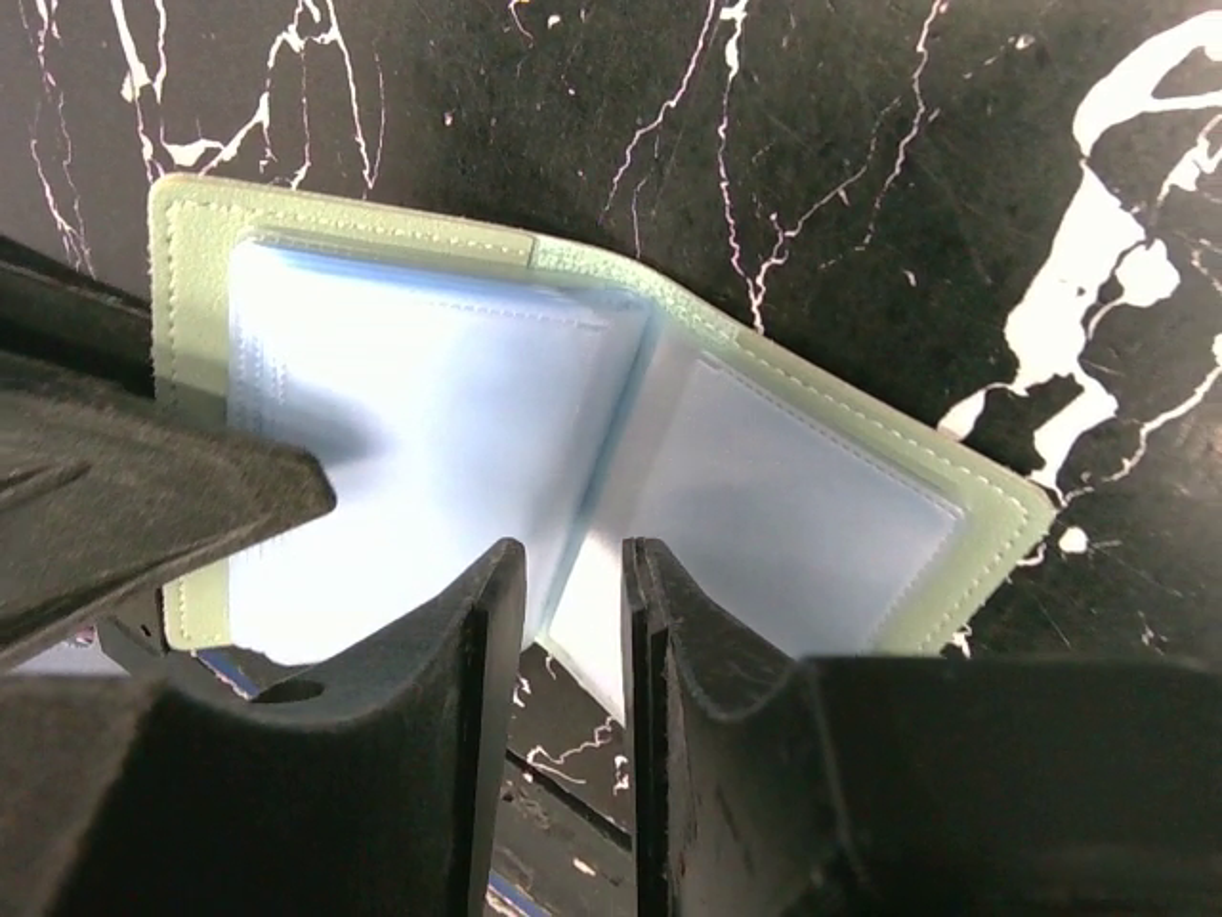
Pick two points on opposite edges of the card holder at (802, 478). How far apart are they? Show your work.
Actual span ≈ 13.7 cm
Edges: (230, 418), (1027, 551)
Apparent span = √((1027 - 230)² + (551 - 418)²) = 808 px
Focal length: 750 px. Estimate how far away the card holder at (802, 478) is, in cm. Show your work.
Depth = focal length · actual span / apparent span = 750 · 13.7 / 808 = 12.7 cm
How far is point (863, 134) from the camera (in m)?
0.112
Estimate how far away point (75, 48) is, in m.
0.187
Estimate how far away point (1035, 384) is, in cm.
11.5
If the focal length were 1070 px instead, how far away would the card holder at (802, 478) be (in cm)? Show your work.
Depth = focal length · actual span / apparent span = 1070 · 13.7 / 808 = 18.1 cm
